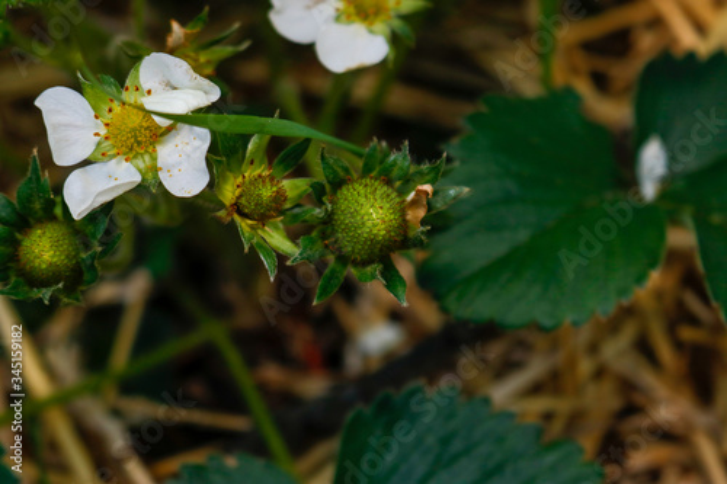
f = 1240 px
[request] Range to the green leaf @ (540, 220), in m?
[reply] 0.202 meters
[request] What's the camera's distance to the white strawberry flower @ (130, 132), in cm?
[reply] 16.9 centimeters
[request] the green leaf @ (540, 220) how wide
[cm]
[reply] 3.8 centimeters
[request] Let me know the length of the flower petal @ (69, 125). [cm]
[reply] 1.0 centimeters
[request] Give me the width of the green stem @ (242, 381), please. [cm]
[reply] 0.3 centimeters
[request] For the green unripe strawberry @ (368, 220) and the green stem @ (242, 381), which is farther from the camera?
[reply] The green stem
